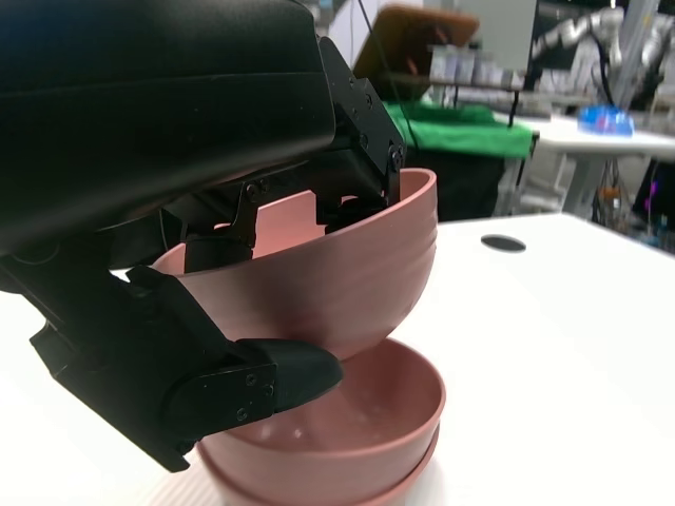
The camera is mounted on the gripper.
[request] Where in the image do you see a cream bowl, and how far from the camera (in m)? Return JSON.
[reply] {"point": null, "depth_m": null}
[request] Where in the image do you see the held bowl, and how far from the camera (in m)? Return JSON.
[reply] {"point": [352, 268], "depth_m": 0.13}
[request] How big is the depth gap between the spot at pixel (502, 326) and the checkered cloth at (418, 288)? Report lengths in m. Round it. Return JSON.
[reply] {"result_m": null}
[request] Estimate the true distance between the spot at pixel (495, 281) and the spot at pixel (203, 208). Report lengths in m. Round it. Return JSON.
[reply] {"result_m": 0.41}
[request] Find which of the spot at pixel (654, 180) and the spot at pixel (3, 155) lies farther from the camera. Return JSON.
[reply] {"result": "spot at pixel (654, 180)"}
